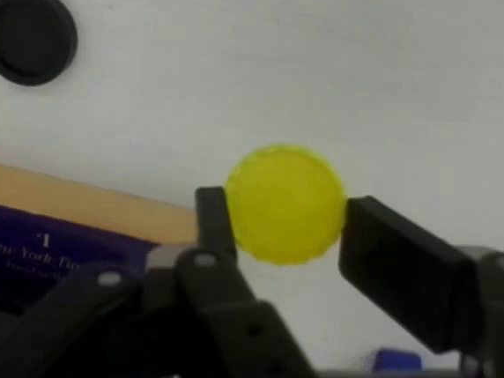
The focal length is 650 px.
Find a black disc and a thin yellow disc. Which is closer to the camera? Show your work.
Black disc: pixel (28, 33), depth: about 21.4 cm
Thin yellow disc: pixel (287, 199), depth: about 16.6 cm
Comparison: 16.6 < 21.4
Answer: thin yellow disc
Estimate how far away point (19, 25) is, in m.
0.214
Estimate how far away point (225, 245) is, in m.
0.133
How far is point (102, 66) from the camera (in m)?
0.218
